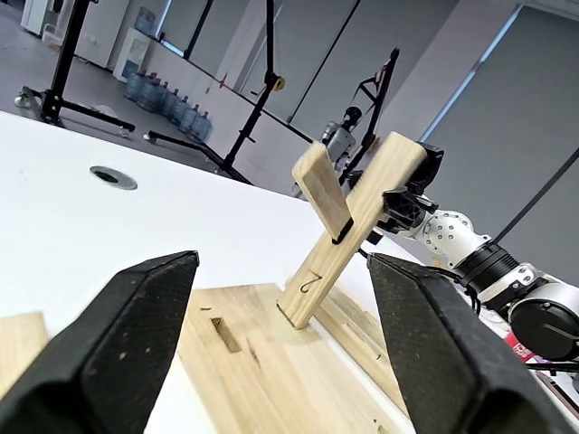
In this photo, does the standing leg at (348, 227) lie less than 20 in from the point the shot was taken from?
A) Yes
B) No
A
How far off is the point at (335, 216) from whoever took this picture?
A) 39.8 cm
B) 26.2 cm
B
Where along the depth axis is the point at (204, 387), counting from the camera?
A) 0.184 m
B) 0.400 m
A
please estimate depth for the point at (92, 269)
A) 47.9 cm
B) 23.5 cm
B
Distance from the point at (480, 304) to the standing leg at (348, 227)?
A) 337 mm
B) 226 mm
B
